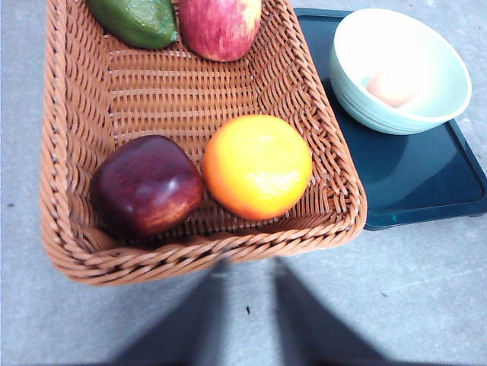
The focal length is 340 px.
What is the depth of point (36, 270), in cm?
22.7
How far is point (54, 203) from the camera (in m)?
0.19
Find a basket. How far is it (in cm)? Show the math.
Position in the image: (76, 152)
Edges: (42, 142), (345, 142)
Size in pixels = 345 − 42 = 303 px
Real size ≈ 19.7 cm
Depth = focal length × real size / size in pixels = 340 × 19.7 / 303 = 22.1 cm
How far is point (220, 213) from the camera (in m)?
0.26
